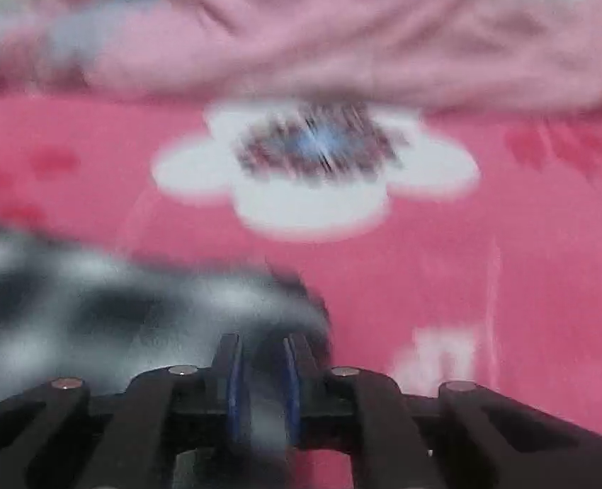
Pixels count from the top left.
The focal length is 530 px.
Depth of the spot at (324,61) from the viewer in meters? 0.494
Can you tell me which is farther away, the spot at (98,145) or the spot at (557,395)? spot at (98,145)
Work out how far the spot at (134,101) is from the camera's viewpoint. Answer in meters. 0.552
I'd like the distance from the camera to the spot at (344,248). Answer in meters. 0.303
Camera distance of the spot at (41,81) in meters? 0.640
